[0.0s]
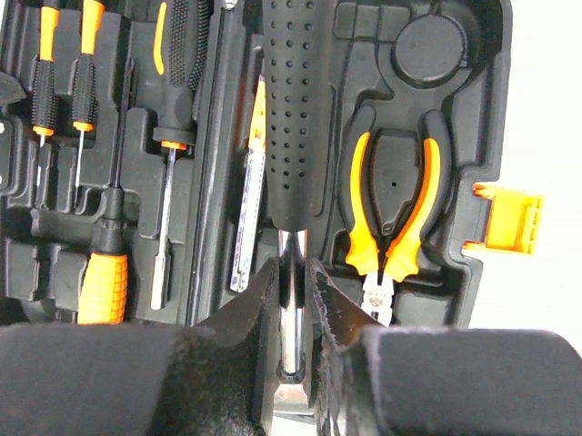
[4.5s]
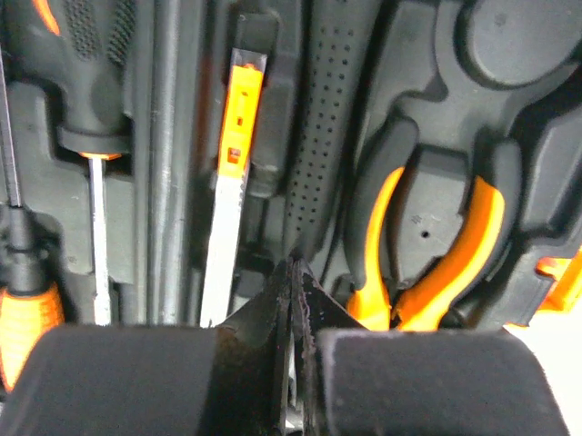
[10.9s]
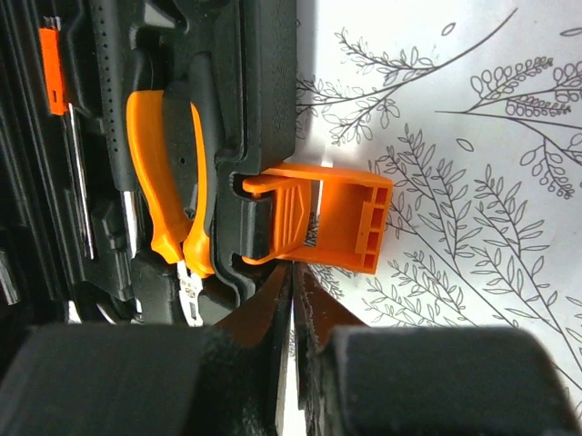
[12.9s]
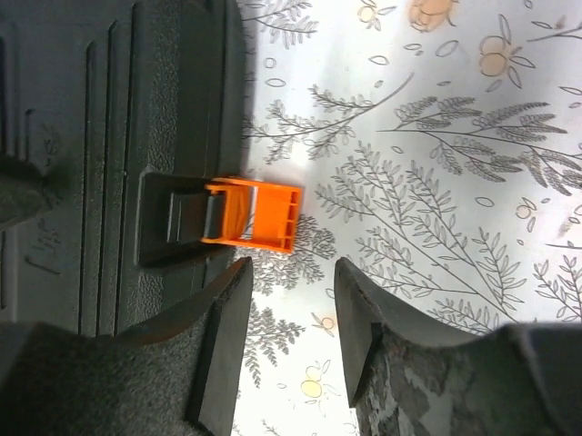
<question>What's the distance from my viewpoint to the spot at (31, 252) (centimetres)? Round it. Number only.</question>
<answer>18</answer>
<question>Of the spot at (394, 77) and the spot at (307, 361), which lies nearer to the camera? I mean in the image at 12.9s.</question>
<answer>spot at (394, 77)</answer>
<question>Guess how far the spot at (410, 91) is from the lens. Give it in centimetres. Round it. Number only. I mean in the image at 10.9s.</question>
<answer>11</answer>
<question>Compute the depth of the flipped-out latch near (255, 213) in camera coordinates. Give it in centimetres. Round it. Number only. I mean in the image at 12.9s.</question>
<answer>20</answer>
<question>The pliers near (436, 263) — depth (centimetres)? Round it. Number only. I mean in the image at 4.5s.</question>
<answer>15</answer>
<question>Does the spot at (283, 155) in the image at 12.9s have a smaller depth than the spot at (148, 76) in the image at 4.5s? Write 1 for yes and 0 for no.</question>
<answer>0</answer>
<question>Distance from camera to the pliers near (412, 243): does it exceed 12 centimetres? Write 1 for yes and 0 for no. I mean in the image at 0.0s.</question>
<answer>1</answer>
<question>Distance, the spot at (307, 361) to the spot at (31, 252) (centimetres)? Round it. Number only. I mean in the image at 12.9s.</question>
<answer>16</answer>
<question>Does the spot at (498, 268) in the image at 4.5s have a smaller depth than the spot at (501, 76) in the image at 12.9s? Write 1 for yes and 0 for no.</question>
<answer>1</answer>
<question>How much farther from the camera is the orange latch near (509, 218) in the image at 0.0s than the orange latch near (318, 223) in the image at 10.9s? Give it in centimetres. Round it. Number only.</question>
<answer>6</answer>
